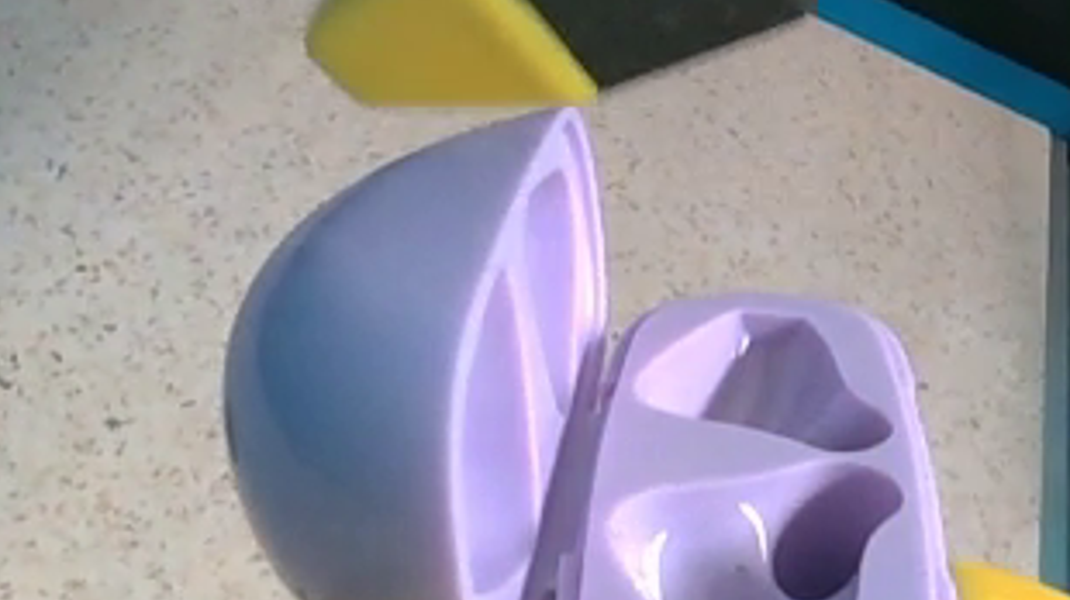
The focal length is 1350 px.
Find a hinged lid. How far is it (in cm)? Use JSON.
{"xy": [415, 350], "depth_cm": 6.3}
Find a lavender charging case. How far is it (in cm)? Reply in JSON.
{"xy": [702, 505], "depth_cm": 7.0}
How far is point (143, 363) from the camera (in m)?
0.392
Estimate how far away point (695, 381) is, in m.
0.085
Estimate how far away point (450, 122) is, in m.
0.527
